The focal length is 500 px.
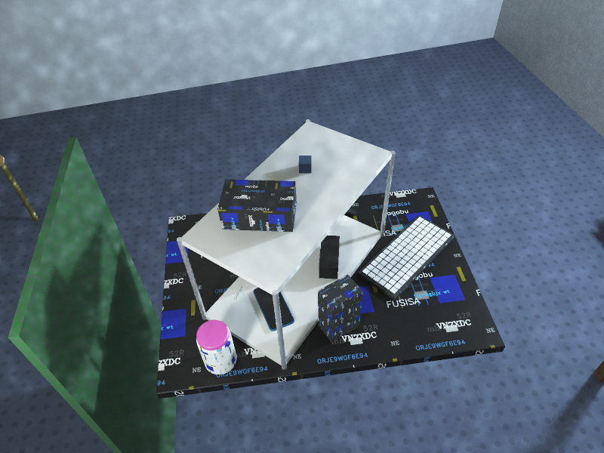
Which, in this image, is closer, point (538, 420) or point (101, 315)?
point (101, 315)

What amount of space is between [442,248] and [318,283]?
1.251 feet

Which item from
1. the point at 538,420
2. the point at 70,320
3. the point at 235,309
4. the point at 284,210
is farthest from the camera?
the point at 538,420

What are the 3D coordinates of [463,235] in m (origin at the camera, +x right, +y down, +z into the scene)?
(0.888, 0.048, 2.735)

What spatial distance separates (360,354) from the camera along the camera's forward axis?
1241 mm

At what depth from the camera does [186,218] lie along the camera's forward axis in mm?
1577

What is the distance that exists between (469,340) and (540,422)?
1.090 m

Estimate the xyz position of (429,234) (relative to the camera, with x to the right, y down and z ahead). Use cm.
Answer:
(38.1, 2.4, 147.8)

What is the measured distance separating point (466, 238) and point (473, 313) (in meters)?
1.484

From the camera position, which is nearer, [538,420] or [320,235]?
[320,235]

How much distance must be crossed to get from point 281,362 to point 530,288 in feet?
5.767

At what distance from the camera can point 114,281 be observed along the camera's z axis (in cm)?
150.9

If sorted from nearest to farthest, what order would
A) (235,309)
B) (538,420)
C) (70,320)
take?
(70,320)
(235,309)
(538,420)

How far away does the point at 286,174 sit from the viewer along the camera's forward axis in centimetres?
122.2

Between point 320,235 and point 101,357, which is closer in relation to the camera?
point 320,235

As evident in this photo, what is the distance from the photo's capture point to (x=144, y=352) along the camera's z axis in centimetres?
174.5

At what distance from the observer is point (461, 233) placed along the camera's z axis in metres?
2.743

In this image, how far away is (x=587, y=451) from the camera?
196.0 centimetres

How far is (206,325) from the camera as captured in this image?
115.7 cm

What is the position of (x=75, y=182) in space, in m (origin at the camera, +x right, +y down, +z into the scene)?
(-0.589, -0.115, 1.288)

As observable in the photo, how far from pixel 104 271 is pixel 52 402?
43.20 inches

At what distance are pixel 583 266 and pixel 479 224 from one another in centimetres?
55.8

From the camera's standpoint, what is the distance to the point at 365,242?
4.806ft
